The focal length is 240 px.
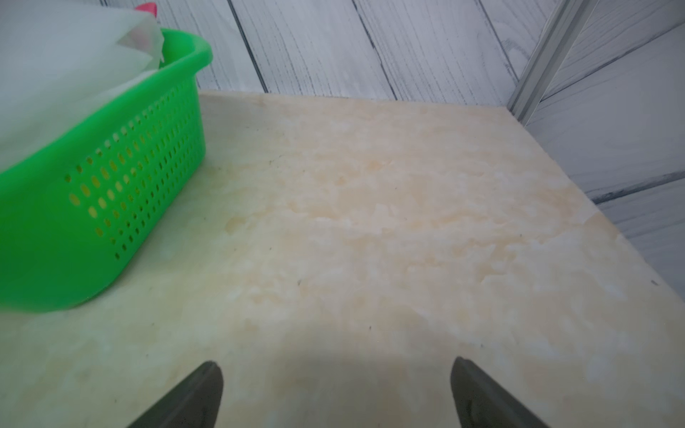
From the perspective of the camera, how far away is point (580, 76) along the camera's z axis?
0.32 metres

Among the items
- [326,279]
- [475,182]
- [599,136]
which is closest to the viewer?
[326,279]

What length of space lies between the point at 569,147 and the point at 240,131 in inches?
17.41

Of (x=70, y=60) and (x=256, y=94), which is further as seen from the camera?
(x=256, y=94)

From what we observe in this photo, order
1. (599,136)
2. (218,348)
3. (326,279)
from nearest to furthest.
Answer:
(218,348) < (326,279) < (599,136)

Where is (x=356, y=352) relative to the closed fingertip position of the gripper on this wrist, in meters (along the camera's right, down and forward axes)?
(0.011, 0.022, 0.052)

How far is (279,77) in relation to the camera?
0.40 meters

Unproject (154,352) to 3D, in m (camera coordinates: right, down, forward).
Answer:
(-0.109, 0.070, 0.142)

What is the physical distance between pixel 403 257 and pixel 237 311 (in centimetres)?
12.8

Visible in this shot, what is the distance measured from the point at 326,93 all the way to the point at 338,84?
0.02 m

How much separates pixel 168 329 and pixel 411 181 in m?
0.24

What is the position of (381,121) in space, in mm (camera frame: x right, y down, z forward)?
(63, -139, 344)

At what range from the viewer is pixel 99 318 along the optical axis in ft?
0.50

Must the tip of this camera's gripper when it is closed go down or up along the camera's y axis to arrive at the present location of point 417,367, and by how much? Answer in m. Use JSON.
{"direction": "down", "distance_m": 0.029}

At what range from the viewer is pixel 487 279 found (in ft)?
0.60

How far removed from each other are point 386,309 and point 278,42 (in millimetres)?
397

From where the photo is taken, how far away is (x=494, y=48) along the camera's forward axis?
0.36m

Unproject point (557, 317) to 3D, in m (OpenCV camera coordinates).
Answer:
(0.154, 0.060, 0.168)

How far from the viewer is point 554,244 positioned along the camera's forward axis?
0.686 feet

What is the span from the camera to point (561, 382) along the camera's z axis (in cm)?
14.2

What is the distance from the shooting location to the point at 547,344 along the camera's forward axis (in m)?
0.16

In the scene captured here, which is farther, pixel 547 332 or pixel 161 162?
pixel 161 162

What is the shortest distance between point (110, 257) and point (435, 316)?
0.22m

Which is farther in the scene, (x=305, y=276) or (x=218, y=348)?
(x=305, y=276)

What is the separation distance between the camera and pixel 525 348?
15.3 centimetres

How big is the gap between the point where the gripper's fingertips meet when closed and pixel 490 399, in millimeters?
51

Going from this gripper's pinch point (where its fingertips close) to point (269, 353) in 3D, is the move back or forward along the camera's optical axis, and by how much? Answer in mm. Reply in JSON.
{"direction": "forward", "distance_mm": 50}
